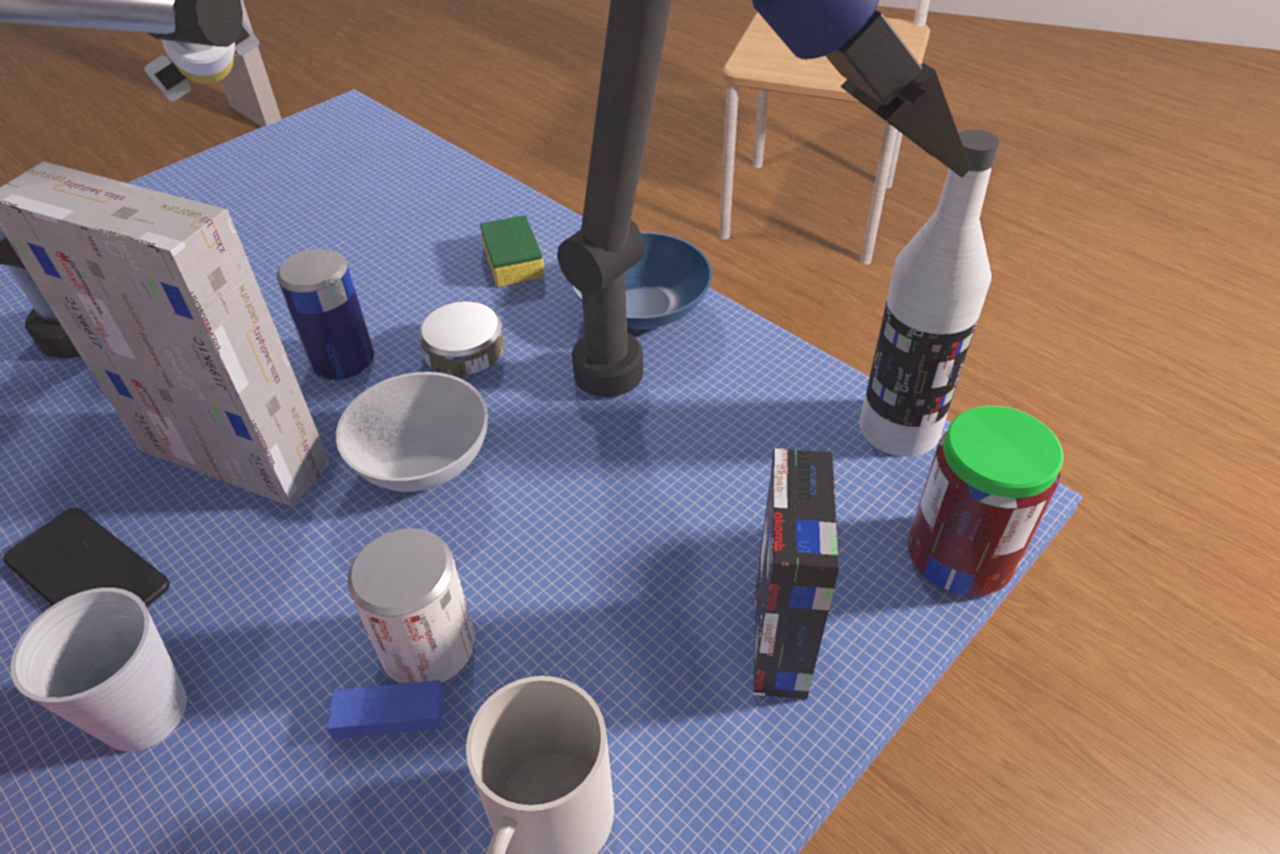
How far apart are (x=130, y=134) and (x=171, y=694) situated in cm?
282.2

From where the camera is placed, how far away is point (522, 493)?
32.45 inches

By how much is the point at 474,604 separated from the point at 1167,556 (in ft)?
4.89

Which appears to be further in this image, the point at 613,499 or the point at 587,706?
the point at 613,499

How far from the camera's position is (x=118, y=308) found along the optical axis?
698 mm

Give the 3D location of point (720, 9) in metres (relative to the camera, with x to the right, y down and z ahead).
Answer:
(0.309, -1.604, 3.484)

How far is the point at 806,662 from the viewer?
0.64m

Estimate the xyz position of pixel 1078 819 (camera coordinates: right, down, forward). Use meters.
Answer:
(0.668, 0.598, 1.382)

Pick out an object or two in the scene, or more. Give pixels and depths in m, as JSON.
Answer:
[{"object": "can", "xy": [461, 339], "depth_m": 0.920}, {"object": "bowl", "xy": [413, 431], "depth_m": 0.873}]

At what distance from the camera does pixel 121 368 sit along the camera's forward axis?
76.6 centimetres

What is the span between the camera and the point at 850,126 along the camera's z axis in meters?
2.85

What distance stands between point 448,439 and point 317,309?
0.573 feet

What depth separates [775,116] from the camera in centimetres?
290.0

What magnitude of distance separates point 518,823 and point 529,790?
10.2 cm

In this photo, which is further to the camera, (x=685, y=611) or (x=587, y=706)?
(x=685, y=611)

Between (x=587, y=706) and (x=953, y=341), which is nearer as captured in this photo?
(x=587, y=706)

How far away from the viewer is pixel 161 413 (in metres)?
0.79

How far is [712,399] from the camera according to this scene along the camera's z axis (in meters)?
0.90
